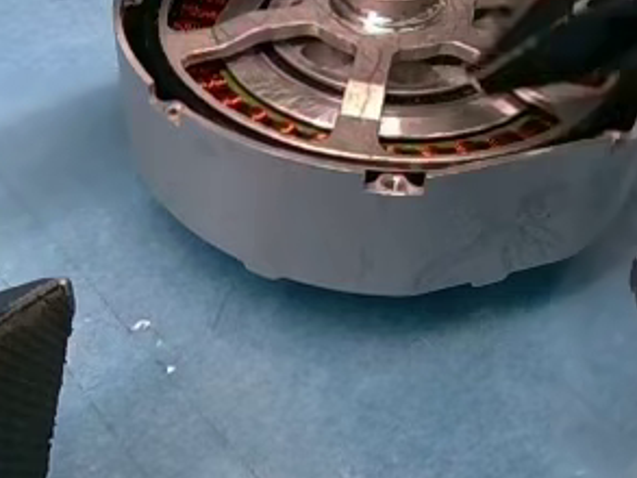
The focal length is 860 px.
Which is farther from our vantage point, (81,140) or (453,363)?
(81,140)

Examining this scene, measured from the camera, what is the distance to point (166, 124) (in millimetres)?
123

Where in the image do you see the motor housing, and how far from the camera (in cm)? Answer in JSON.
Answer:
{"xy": [370, 120], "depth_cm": 12.3}

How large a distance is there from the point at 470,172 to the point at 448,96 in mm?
20

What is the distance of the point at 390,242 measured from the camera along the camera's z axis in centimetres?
12.0

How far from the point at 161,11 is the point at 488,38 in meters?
0.05

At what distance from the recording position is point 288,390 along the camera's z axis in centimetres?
12.6

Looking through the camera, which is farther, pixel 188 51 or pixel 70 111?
pixel 70 111

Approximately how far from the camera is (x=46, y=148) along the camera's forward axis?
0.16 metres

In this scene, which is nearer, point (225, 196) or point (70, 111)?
point (225, 196)

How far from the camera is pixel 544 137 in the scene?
4.77 inches

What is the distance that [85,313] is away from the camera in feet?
0.44

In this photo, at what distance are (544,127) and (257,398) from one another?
0.06 m

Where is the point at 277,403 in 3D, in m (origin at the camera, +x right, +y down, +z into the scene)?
(-0.006, 0.024, 0.124)

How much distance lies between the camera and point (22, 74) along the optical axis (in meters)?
0.17

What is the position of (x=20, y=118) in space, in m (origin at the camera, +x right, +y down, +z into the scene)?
(-0.059, -0.024, 0.166)

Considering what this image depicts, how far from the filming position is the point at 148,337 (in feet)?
0.43

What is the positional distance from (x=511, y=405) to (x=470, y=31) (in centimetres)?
5.9
